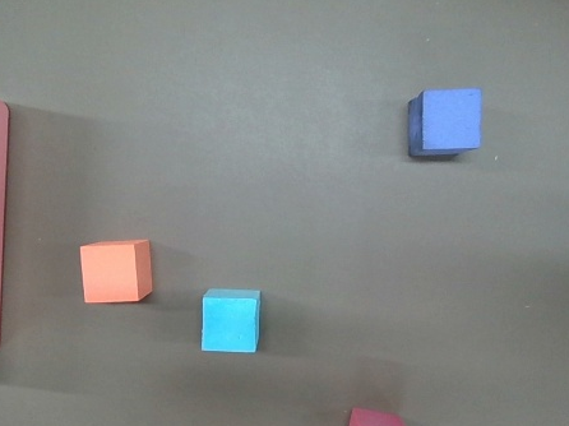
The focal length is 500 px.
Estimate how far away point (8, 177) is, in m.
0.578
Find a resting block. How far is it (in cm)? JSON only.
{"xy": [444, 115], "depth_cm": 49.8}
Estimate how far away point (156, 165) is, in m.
0.571
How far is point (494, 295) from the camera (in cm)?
58.6
